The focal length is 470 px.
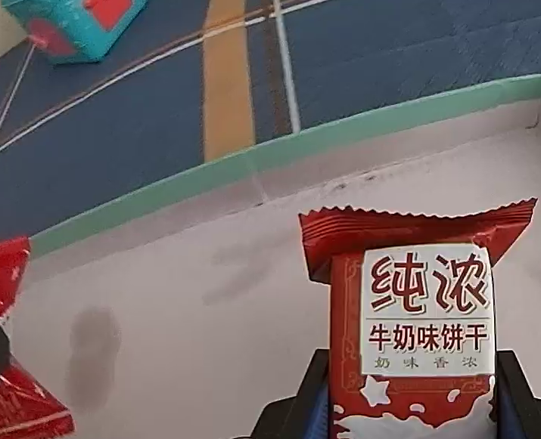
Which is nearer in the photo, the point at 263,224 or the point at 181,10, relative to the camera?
the point at 263,224

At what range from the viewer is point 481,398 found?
0.282 ft

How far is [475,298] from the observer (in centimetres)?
9.5

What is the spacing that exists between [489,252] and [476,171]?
0.246 feet

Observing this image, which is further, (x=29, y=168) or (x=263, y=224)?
(x=29, y=168)

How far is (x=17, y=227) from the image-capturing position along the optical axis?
250 millimetres

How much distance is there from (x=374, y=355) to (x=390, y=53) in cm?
16.0

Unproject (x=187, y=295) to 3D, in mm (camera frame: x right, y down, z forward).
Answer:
(-35, 30, 187)

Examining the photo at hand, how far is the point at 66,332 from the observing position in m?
0.203

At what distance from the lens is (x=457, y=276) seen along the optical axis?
98 millimetres

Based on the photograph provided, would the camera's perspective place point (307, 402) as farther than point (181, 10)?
No

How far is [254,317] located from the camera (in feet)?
0.564

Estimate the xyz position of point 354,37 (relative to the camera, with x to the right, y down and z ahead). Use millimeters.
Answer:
(38, -92, 220)

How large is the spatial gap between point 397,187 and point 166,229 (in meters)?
0.100

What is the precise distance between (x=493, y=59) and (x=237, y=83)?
0.126m

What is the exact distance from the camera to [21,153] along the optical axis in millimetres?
284

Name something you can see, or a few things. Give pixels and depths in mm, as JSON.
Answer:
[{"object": "dark red milk-biscuit packet", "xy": [416, 350], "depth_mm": 94}]

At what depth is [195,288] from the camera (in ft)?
0.614
